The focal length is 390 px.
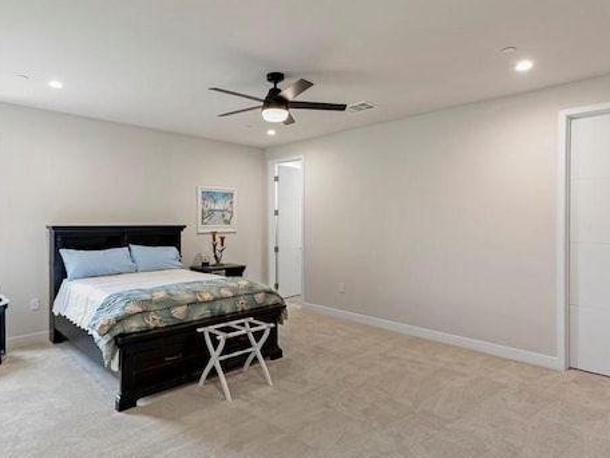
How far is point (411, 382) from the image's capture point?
3498 millimetres

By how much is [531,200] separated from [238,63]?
3.12 meters

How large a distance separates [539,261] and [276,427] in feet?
9.82

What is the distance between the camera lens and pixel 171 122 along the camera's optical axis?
16.2 ft

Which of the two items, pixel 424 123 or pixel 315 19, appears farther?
pixel 424 123

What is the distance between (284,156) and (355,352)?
350cm

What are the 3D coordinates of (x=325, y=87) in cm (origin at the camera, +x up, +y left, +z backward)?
(137, -19, -370)

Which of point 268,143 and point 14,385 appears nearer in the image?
point 14,385

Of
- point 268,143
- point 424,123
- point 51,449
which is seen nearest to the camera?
point 51,449

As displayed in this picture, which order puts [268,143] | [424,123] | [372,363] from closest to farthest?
[372,363], [424,123], [268,143]

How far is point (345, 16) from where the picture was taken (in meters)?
2.40

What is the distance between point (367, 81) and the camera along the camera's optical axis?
139 inches

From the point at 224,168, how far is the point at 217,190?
401mm

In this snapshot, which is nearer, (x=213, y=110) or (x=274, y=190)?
(x=213, y=110)

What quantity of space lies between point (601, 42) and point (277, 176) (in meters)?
4.71

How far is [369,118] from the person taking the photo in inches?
194

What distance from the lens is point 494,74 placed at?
11.3 ft

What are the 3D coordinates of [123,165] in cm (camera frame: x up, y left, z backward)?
(86, 244, -502)

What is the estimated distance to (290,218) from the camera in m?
6.89

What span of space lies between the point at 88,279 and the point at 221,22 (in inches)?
125

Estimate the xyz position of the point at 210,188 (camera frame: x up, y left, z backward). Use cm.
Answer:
(65, 151, -603)

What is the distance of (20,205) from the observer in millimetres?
4167

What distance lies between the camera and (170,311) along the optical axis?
3.19m
